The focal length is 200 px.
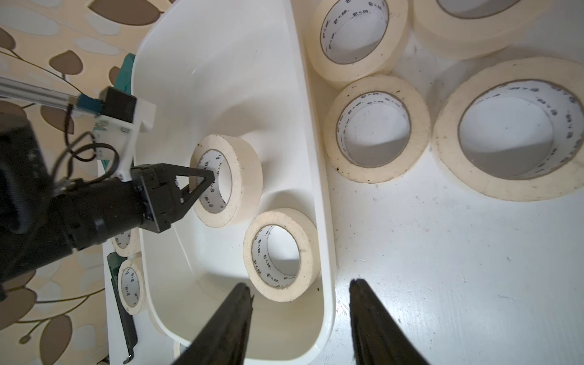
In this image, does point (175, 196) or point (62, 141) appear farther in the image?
point (62, 141)

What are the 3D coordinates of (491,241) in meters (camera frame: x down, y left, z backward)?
(0.059, -0.203, -0.209)

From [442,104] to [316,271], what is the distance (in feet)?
0.784

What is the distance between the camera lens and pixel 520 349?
19.9 cm

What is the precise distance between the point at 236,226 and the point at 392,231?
0.246 m

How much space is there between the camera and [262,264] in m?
0.304

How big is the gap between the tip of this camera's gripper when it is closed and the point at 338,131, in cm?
19.6

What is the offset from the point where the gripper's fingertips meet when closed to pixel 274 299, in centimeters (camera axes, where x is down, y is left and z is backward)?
(10.1, 2.7, -18.1)

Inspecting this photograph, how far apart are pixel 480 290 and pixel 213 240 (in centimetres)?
38.5

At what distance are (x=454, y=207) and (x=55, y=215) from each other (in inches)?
15.45

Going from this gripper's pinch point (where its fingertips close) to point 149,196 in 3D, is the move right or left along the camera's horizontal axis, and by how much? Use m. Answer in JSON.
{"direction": "left", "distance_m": 0.157}

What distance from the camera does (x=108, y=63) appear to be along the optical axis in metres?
0.515

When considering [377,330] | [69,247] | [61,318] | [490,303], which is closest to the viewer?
[377,330]

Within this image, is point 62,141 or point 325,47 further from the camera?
point 62,141

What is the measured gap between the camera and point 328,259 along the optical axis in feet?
0.636

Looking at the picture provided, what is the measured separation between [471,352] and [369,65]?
12.19 inches

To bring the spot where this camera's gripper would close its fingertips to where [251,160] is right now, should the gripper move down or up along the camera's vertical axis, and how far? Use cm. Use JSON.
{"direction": "up", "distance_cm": 7.3}

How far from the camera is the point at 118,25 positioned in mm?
425

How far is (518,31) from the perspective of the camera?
18.3 cm

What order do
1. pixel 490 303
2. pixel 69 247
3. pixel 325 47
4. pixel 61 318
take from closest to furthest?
pixel 69 247 → pixel 490 303 → pixel 325 47 → pixel 61 318

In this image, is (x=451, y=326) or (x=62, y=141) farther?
(x=62, y=141)

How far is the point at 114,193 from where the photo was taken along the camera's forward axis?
21.6 centimetres

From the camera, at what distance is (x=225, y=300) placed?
0.261 ft

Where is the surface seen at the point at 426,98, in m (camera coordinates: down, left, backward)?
(-0.087, -0.153, -0.236)

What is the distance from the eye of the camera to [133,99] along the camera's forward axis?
229mm

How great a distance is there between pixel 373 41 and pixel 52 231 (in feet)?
1.263

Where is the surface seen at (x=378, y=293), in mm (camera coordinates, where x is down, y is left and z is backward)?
(134, -105, -256)
